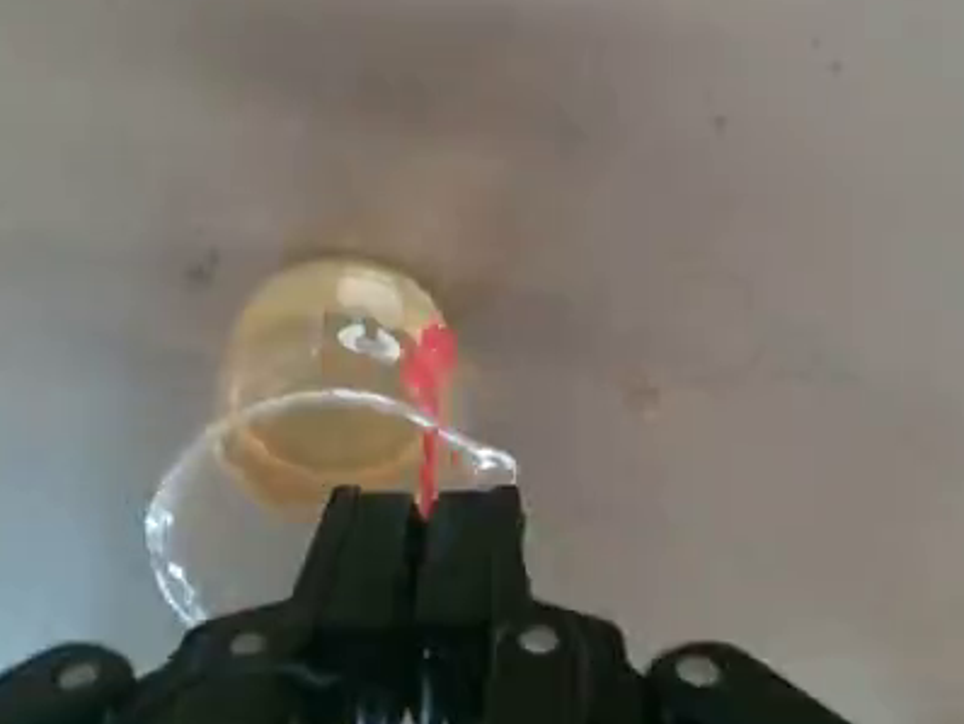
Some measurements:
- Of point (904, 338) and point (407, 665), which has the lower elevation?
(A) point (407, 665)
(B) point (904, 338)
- (B) point (904, 338)
